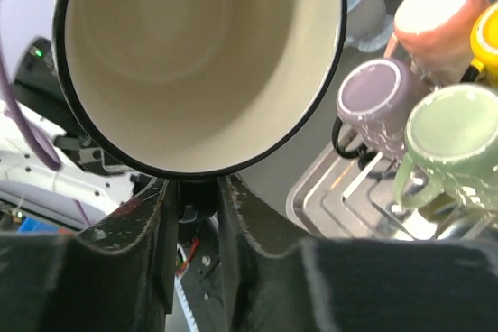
Prompt: Would the left arm have the shorter reach to the pink mug @ (435, 18), if arms stood at the photo's left and right edges?
Response: No

Prompt: If each half of the frame held a separate inventory, which half's inventory, right or left, would be missing the pink mug @ (435, 18)?
Response: Left

Prompt: What sign is the tray @ (340, 200)'s horizontal offset from centre if rightward counts as positive, positive or negative?
Response: Positive

Prompt: If one arm comes in from the left edge of the photo and another from the right, which arm is nearer to the tray @ (340, 200), left or right?
Response: Right

